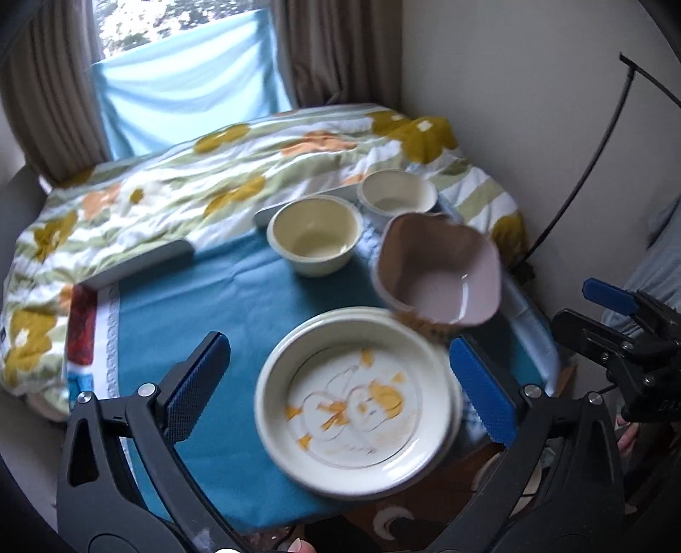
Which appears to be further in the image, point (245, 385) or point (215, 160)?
point (215, 160)

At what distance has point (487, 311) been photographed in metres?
0.249

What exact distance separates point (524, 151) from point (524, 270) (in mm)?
442

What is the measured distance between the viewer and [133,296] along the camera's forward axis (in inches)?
12.64

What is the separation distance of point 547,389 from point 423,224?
28.8 cm

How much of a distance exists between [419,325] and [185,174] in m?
0.948

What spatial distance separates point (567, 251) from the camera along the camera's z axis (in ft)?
2.213

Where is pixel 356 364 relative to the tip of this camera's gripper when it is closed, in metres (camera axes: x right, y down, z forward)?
(0.015, 0.071, 0.121)

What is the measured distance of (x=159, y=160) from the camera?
89.7cm

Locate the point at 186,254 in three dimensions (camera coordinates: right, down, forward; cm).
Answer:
(-24.6, -1.0, 36.5)

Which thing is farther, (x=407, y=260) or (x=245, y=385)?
(x=407, y=260)

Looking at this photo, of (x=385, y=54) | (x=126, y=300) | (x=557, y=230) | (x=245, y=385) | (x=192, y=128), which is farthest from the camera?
(x=192, y=128)

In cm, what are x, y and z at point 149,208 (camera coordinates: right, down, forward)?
(-66.9, -18.3, 72.5)

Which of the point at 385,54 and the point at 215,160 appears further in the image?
the point at 385,54

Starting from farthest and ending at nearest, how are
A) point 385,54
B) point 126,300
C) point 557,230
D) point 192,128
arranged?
1. point 192,128
2. point 385,54
3. point 557,230
4. point 126,300

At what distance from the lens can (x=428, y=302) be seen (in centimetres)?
31.7

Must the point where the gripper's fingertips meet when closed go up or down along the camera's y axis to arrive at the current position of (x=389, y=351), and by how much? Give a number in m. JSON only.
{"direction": "down", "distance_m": 0.059}

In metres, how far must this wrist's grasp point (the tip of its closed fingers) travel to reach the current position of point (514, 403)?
0.090

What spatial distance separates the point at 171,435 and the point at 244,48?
1538 mm

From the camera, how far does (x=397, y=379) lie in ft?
0.789

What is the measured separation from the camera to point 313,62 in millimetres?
1029

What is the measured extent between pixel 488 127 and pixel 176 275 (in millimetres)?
1111

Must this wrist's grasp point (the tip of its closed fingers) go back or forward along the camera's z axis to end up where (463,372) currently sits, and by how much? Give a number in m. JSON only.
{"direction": "back", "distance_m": 0.039}

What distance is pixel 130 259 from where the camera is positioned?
32.4 cm

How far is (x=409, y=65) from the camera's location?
1055 millimetres

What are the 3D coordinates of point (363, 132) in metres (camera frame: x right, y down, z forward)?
(0.089, -0.522, 0.983)

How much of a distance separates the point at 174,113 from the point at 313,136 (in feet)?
2.812
